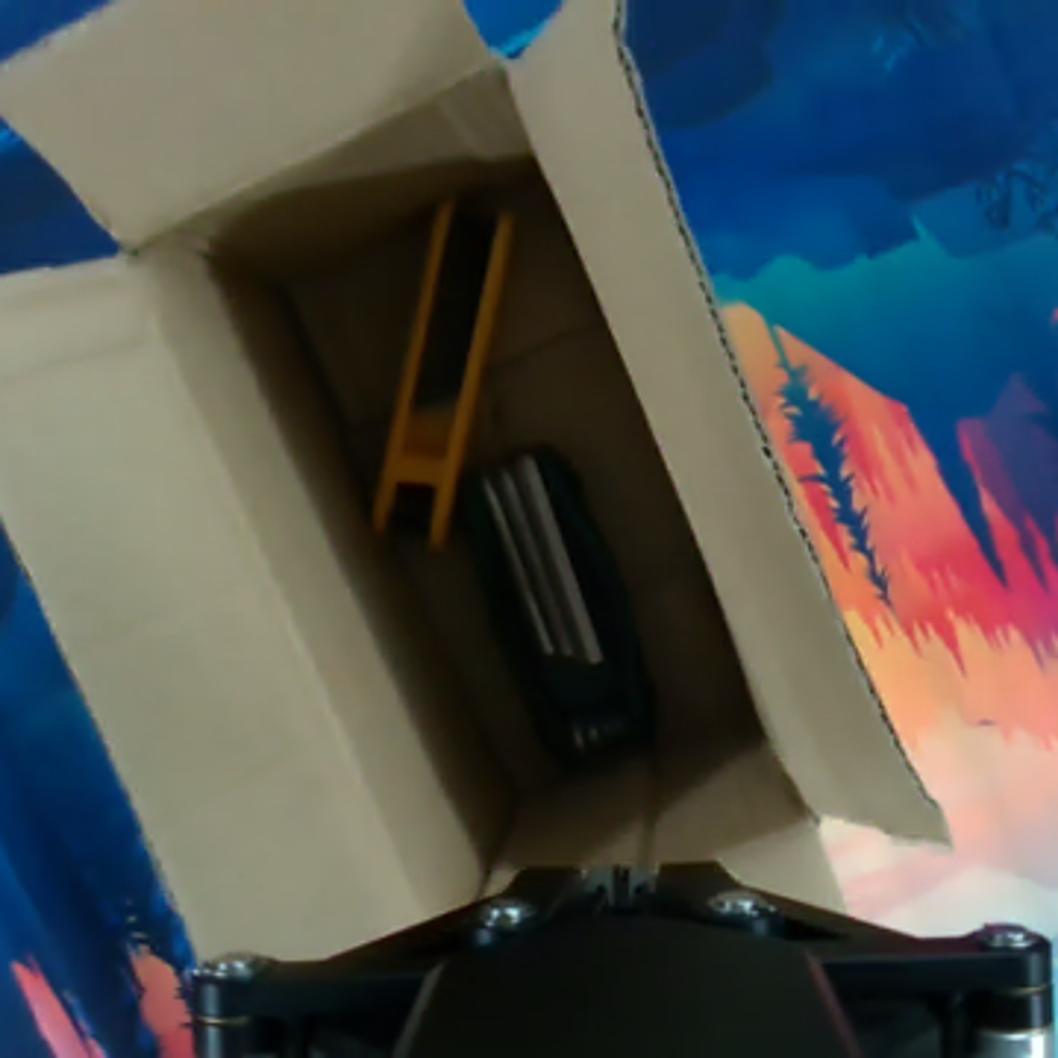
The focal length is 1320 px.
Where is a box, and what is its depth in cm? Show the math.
Position in the image: (166, 380)
Opposite edges: (54, 622), (727, 351)
Apparent size = sqrt((727 - 54)**2 + (622 - 351)**2) = 726 px
Physical size ~ 16.5 cm
Depth = focal length * physical size / apparent size = 1320 * 16.5 / 726 = 30.0 cm
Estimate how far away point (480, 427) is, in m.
0.468
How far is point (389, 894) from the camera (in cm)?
34.3
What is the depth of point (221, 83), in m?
0.307
